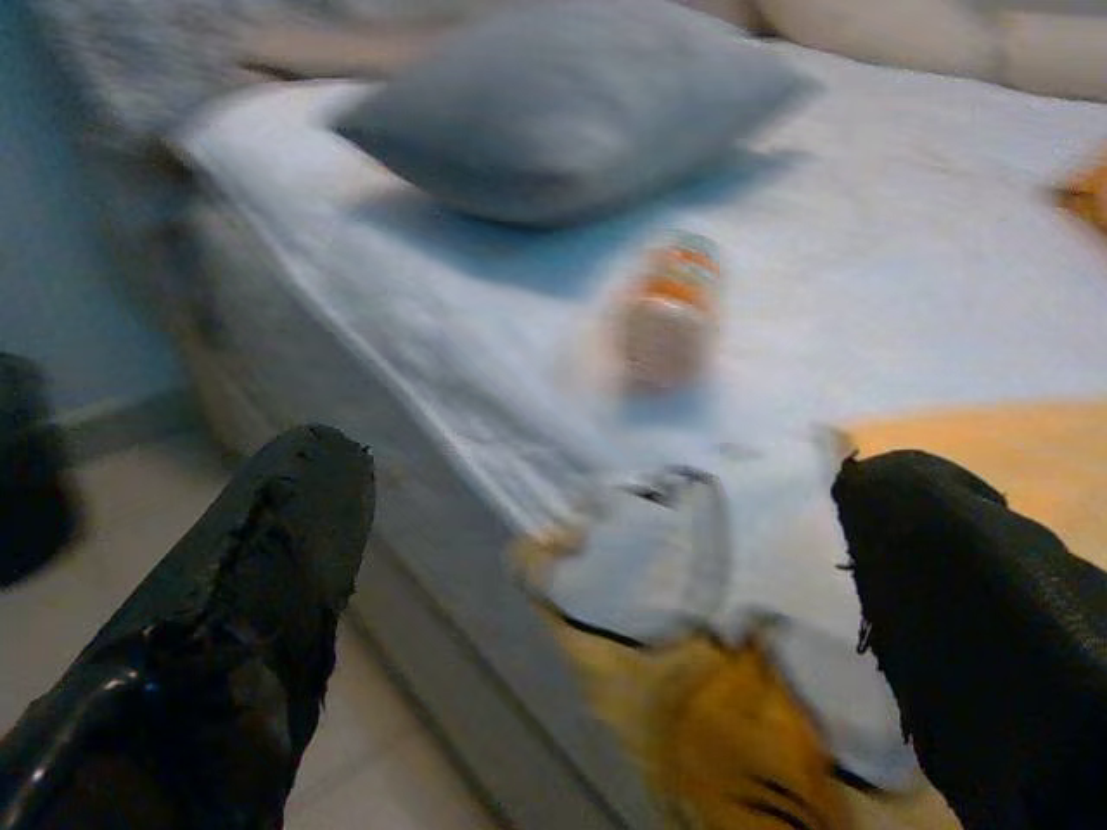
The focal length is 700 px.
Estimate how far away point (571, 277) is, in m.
0.498
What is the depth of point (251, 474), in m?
0.078
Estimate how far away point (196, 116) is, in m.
0.792
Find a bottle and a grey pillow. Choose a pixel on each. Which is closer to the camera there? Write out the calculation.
Bottle: pixel (670, 319), depth ≈ 36.3 cm
Grey pillow: pixel (556, 113), depth ≈ 44.2 cm
Compare the depths: 36.3 < 44.2
Closer to the camera: bottle
